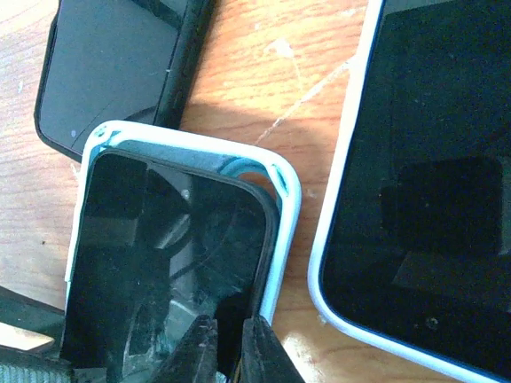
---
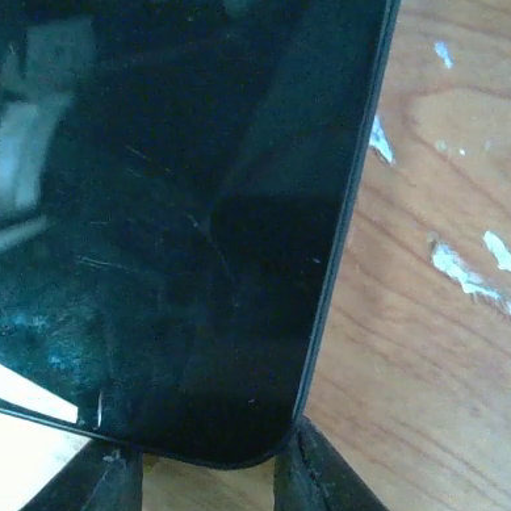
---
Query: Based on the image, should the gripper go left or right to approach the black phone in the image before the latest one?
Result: Left
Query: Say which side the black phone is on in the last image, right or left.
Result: Left
